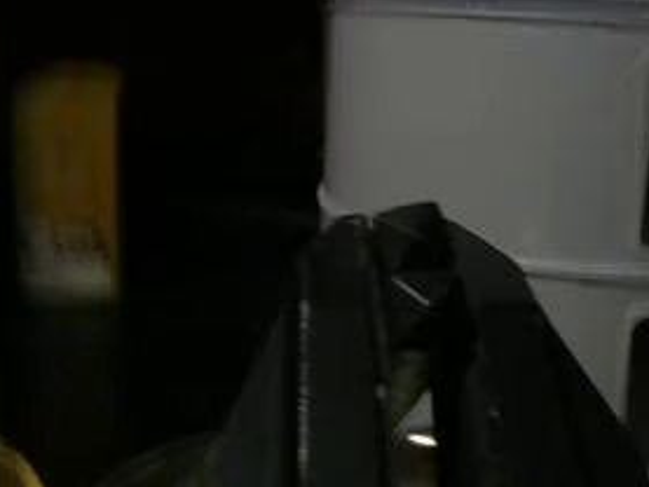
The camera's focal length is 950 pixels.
What is the depth value of the spot at pixel (406, 148), in mm?
Answer: approximately 399mm
Quick one: depth of the spot at pixel (605, 296), in mm?
Answer: approximately 382mm
Where along the depth axis is the spot at pixel (591, 232), counting from the camera, in mm?
Answer: approximately 376mm
Where along the depth axis is the spot at pixel (537, 221), counting from the camera, in mm?
Answer: approximately 378mm
